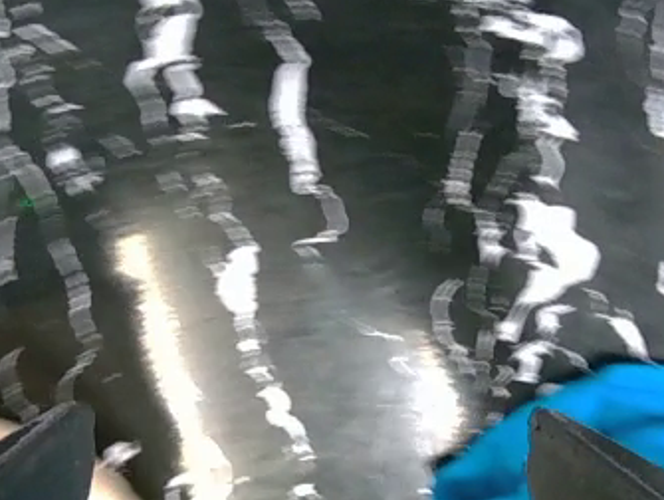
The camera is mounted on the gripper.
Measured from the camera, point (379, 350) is 32.0 cm away.
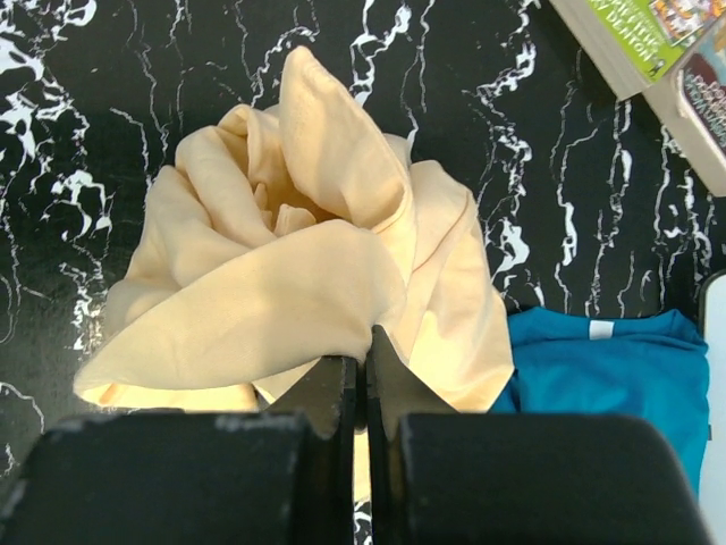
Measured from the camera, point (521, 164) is 35.9 cm away.
